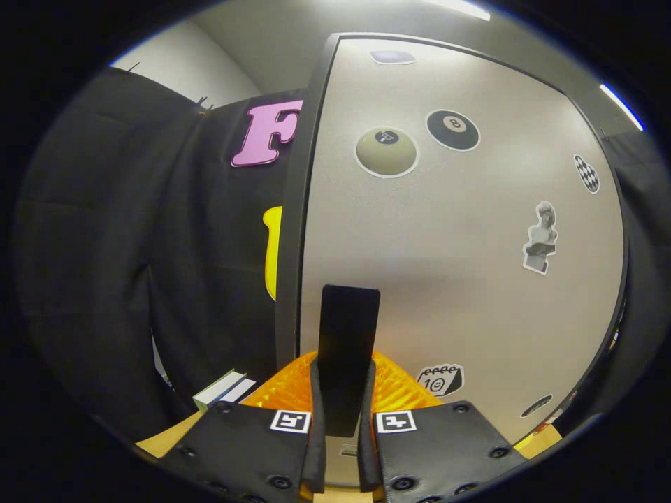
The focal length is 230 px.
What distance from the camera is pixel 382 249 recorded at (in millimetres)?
144

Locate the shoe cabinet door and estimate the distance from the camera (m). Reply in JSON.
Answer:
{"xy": [453, 279], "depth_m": 0.136}

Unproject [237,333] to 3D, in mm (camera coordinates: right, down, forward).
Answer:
(-308, 289, 627)

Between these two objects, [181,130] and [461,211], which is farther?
[181,130]

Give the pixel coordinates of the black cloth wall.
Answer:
(125, 265)

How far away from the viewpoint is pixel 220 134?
27.69 inches

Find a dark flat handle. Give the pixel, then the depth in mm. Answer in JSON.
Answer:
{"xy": [347, 349], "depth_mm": 111}

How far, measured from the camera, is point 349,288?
0.373ft

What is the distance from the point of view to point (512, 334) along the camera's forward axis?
0.12 m

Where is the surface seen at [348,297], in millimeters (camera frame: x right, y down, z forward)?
(6, 27, 113)

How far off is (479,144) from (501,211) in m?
0.06

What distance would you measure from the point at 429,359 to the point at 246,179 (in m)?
0.72

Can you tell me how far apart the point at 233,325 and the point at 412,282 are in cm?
66.1

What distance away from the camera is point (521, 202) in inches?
4.99

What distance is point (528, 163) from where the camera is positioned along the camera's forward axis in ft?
0.41

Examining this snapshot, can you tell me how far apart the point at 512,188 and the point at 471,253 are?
0.231ft

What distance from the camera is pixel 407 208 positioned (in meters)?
0.14

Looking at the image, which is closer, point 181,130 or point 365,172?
point 365,172

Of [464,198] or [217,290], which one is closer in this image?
[464,198]

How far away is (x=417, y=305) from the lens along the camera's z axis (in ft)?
0.46
